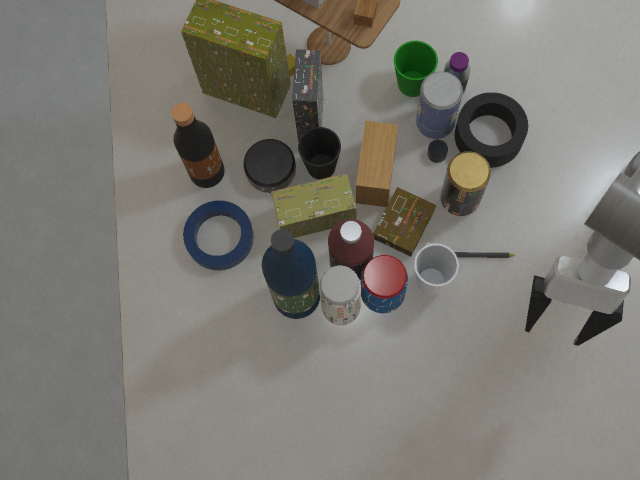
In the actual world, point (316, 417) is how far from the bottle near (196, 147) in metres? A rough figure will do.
approx. 0.5m
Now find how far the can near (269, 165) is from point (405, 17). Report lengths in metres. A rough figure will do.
approx. 0.4m
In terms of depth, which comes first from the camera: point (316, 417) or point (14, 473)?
point (316, 417)
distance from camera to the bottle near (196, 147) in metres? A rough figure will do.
approx. 1.4m
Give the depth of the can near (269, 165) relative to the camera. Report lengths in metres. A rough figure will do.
approx. 1.5m
